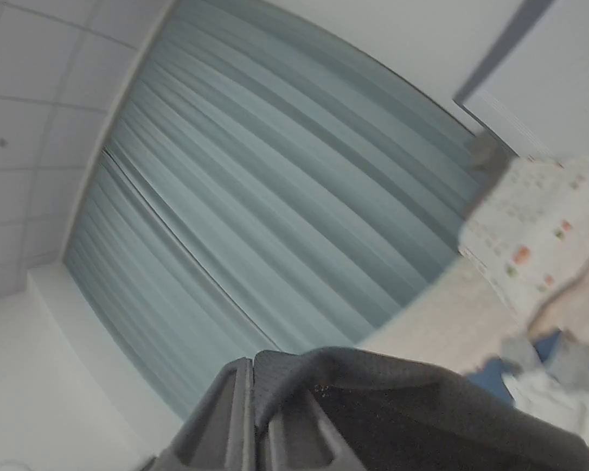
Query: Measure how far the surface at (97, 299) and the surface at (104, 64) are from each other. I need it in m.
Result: 2.31m
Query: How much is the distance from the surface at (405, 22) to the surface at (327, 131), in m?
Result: 0.76m
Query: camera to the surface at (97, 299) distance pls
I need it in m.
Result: 2.51m
